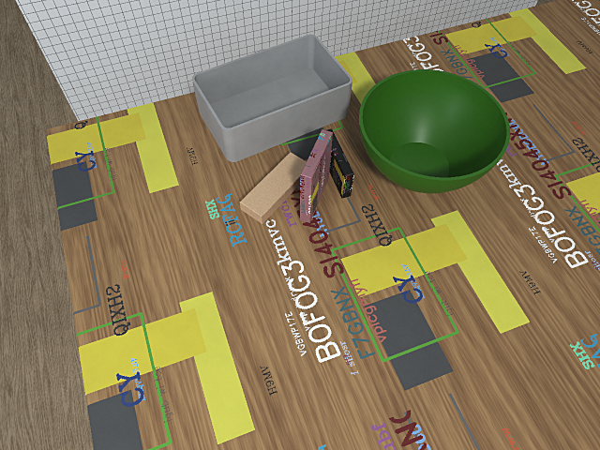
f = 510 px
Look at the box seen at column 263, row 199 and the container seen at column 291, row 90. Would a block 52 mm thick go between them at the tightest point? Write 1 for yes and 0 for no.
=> 0
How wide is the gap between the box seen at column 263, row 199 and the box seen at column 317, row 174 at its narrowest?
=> 12 mm
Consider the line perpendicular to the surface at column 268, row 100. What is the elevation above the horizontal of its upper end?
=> 90 degrees
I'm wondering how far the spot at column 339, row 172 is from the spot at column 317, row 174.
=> 56 mm
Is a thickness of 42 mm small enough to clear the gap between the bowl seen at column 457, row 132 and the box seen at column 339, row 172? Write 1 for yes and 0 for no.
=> 0
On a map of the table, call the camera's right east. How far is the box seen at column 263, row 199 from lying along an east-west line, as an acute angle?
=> 53 degrees
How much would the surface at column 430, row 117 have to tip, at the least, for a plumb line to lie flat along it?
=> 36 degrees
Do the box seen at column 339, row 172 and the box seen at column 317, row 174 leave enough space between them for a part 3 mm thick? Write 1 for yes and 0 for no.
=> 1
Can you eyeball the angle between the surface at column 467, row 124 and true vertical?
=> 31 degrees
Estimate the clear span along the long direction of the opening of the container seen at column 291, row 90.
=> 176 mm
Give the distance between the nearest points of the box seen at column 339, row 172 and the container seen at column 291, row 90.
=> 41 mm
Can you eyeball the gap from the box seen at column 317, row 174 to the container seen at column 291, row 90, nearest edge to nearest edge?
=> 72 mm
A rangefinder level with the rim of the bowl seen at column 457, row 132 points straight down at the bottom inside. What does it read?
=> 79 mm
